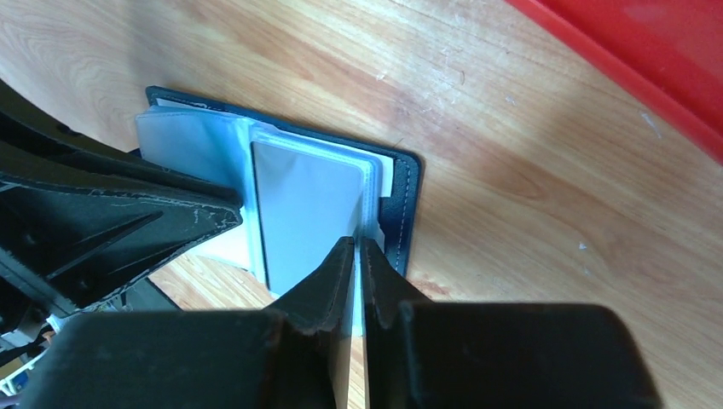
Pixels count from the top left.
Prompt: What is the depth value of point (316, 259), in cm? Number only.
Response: 17.2

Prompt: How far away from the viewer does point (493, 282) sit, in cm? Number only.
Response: 13.4

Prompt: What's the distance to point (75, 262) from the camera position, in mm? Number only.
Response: 150

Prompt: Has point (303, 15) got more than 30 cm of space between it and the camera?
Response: nope

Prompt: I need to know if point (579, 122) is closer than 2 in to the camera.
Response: nope

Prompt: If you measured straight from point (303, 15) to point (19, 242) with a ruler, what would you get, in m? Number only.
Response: 0.137

